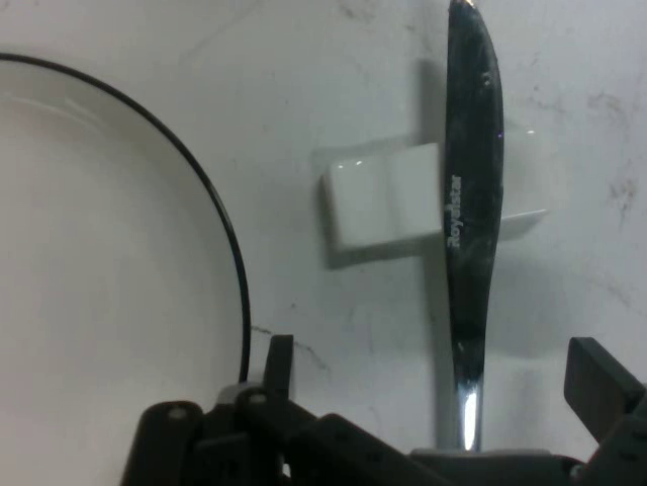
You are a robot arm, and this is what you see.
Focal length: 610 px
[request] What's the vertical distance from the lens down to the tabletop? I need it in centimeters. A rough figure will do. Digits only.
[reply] 22
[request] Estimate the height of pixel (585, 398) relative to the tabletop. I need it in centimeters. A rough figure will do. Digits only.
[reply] 6
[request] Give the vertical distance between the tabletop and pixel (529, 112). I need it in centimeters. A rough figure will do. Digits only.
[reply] 0
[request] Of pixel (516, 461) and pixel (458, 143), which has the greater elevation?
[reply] pixel (516, 461)
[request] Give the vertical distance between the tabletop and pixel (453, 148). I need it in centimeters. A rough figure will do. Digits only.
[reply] 2
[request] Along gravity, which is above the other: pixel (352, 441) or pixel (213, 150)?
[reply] pixel (352, 441)
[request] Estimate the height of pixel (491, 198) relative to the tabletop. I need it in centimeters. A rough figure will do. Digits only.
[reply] 2
